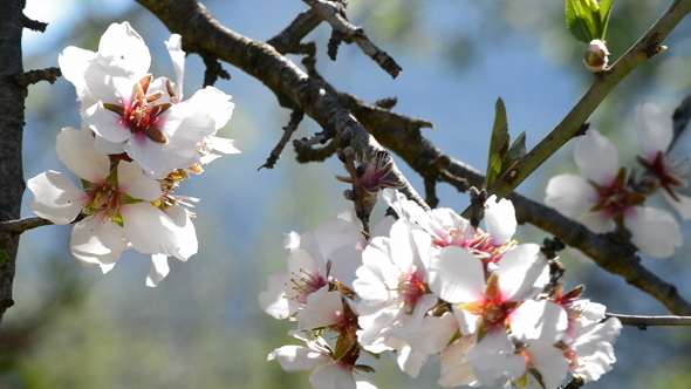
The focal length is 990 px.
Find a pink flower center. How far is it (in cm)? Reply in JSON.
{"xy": [143, 111], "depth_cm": 25.0}
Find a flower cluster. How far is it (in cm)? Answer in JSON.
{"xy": [131, 154], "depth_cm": 23.8}
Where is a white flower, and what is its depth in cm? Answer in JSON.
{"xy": [142, 103], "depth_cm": 25.2}
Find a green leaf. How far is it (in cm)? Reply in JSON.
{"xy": [498, 144], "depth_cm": 24.9}
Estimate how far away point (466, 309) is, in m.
0.218
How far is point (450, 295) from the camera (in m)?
0.215
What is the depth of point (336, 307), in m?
0.238
